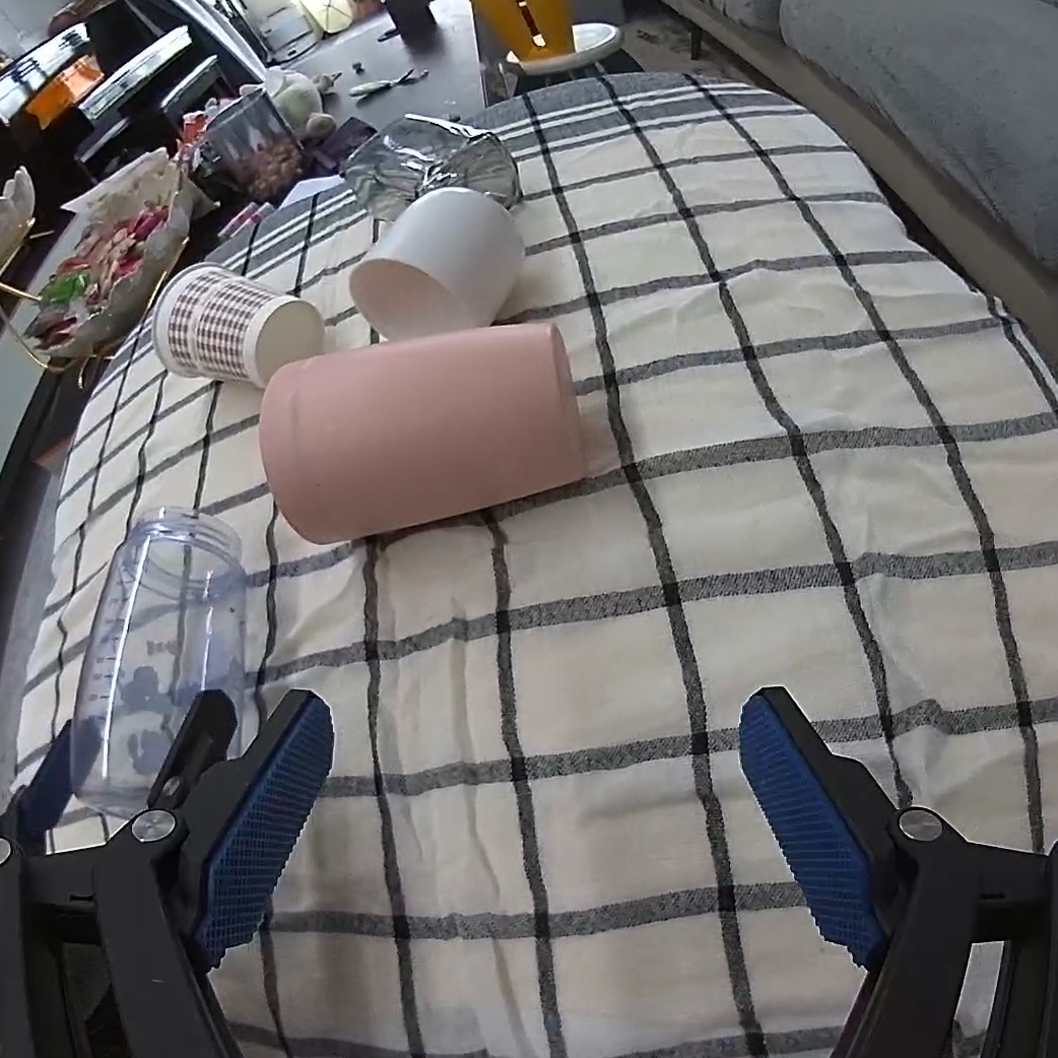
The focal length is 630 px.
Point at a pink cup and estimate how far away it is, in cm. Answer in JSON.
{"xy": [415, 432], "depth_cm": 19.9}
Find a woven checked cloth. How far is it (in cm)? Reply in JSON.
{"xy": [539, 931], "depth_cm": 16.6}
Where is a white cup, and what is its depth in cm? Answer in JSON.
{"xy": [444, 266], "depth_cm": 24.0}
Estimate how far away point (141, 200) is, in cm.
63.5
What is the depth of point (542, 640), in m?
0.21
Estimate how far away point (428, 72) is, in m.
0.79
